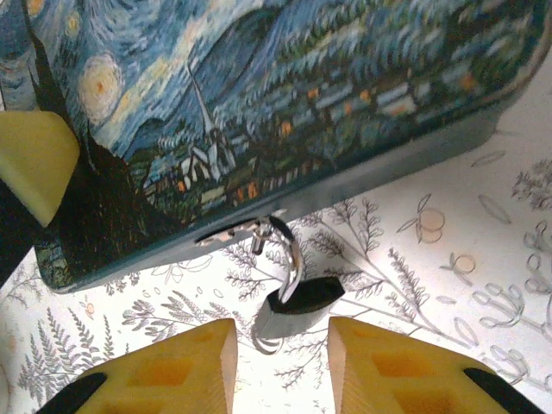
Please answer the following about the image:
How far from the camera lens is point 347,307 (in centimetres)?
15.0

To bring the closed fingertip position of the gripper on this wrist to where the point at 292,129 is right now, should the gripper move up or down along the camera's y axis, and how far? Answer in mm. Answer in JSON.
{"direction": "up", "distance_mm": 54}

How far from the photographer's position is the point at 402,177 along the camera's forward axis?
0.14 m

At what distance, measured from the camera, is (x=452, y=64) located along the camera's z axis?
0.06m

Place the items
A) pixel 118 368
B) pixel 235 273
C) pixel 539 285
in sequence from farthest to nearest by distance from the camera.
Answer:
pixel 235 273, pixel 539 285, pixel 118 368

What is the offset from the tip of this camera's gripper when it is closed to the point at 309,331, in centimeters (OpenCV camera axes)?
(1.3, 2.3, 6.5)

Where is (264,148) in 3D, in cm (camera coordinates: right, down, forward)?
(-0.3, -1.4, 8.3)

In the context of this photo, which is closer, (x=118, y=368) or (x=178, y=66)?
(x=118, y=368)

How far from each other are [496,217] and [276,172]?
3.58 inches

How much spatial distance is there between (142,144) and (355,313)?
110 mm

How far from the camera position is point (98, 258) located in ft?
0.37

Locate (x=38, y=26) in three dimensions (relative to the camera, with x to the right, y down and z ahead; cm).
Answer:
(-9.3, -7.0, 13.0)

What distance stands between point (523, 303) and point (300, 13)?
0.399 ft

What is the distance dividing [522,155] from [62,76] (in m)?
0.17

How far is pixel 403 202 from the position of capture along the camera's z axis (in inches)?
5.43

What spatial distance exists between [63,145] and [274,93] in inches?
2.99

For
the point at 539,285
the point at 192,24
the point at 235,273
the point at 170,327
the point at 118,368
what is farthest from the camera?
the point at 170,327

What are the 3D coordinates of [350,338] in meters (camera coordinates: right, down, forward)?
(0.016, 0.030, 0.077)

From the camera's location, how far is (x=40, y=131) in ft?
0.34

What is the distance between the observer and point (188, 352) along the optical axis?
0.07 meters

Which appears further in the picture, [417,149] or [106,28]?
[106,28]

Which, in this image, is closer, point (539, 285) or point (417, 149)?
point (417, 149)

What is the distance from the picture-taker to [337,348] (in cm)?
8.2

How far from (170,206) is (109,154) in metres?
0.03

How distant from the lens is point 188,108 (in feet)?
0.31

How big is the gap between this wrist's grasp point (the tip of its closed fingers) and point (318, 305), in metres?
0.04

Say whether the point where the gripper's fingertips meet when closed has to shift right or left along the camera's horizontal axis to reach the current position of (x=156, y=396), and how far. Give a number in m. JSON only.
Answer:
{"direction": "left", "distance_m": 0.023}
